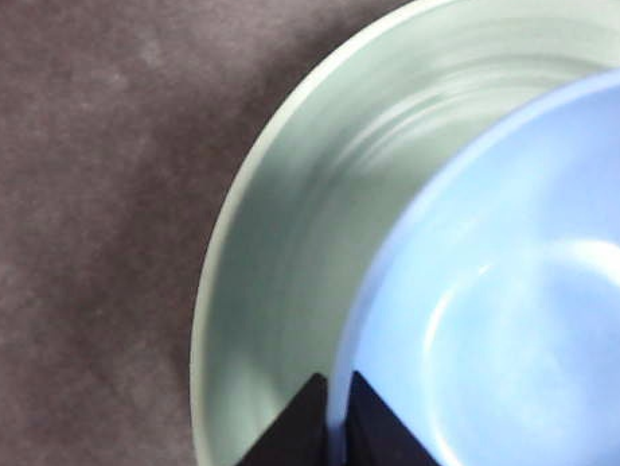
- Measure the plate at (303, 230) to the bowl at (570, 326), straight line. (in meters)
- Around 0.076 m, point to point.
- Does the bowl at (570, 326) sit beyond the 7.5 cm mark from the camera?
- yes
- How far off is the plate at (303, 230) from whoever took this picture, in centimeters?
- Maybe 16.2 cm.
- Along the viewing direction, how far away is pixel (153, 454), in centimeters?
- Approximately 15.4 cm.
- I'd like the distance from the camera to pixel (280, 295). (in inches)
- I'd estimate 6.2 in.
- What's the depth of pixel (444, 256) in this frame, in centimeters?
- It's about 14.8 cm away.
